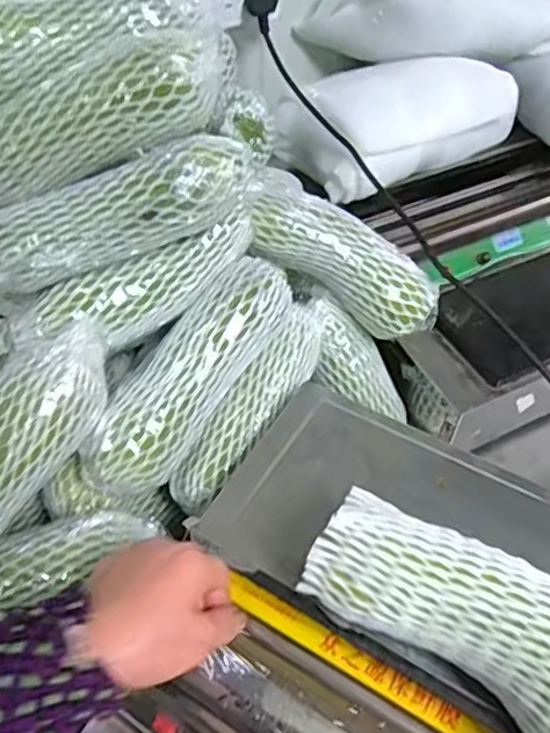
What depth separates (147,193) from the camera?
19.22 inches

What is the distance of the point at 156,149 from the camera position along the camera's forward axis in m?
0.495

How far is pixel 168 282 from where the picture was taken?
1.760 ft

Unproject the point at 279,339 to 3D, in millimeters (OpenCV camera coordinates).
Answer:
(3, -24, 585)

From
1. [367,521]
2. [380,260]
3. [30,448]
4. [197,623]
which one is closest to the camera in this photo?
[197,623]

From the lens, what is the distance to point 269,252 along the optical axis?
1.991 feet

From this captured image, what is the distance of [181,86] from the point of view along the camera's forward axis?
0.472 m

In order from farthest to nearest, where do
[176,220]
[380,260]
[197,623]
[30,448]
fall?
[380,260]
[176,220]
[30,448]
[197,623]

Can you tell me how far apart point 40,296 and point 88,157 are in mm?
113

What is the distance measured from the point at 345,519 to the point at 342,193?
0.417 metres

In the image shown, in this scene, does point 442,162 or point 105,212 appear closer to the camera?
point 105,212

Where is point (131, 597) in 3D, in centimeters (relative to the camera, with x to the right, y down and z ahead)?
(-7.5, 12.0, 33.7)

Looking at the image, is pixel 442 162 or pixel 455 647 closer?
pixel 455 647

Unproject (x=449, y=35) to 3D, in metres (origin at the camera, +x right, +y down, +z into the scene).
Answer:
(0.197, -0.375, 0.764)

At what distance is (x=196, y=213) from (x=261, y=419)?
179 mm

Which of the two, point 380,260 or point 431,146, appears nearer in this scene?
point 380,260

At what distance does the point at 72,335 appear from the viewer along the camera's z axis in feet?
1.559

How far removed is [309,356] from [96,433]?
206mm

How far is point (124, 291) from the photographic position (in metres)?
0.520

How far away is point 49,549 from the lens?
0.460m

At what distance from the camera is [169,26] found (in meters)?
0.520

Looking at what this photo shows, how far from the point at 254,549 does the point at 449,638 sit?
0.147 m

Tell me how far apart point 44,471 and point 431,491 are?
28.2cm
